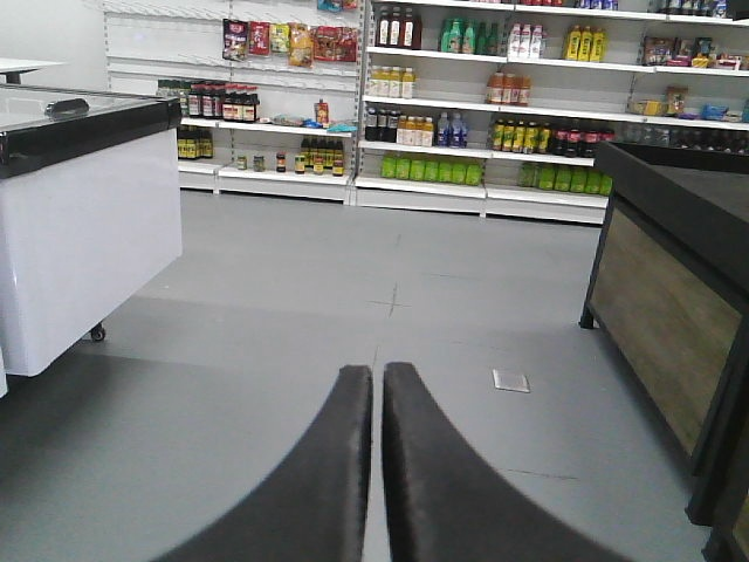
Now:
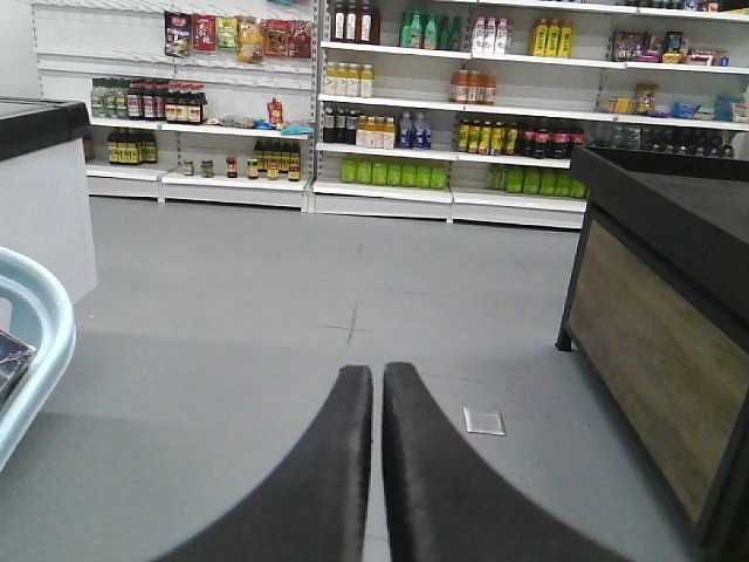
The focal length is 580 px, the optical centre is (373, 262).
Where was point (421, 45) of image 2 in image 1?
[460, 49]
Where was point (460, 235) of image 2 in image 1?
[493, 228]
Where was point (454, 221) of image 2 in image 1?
[487, 215]
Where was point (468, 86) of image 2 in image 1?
[503, 88]
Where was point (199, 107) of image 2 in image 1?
[253, 107]
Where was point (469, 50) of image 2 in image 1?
[505, 55]
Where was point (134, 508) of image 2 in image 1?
[216, 431]
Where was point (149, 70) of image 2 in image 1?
[207, 73]
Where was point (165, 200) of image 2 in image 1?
[220, 192]
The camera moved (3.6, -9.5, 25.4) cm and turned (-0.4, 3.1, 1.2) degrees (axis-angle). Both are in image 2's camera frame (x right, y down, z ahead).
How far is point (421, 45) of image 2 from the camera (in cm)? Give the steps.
In image 1: (460, 49)
Lens distortion: small
With the camera's turn undone = (460, 49) rotated by (0.4, -3.1, -1.2) degrees = (424, 44)
Shift in x = 424 - 421 = 3 px, too small to triangulate
Depth ≈ 345.3 cm
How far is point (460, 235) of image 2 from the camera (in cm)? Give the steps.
In image 1: (493, 228)
Lens distortion: small
With the camera's turn undone = (493, 228) rotated by (0.4, -3.1, -1.2) degrees = (460, 222)
Shift in y = 222 - 235 = -13 px
Pixels from centre = 222 - 262 = -40 px
Depth = (focal length · move down - pixels from centre · move ahead) / shift = (580 · (-9.5) - (-40) · 25.4) / (-13) = (-5510 - (-1016)) / (-13) = -4494 / (-13) = 345.7 cm
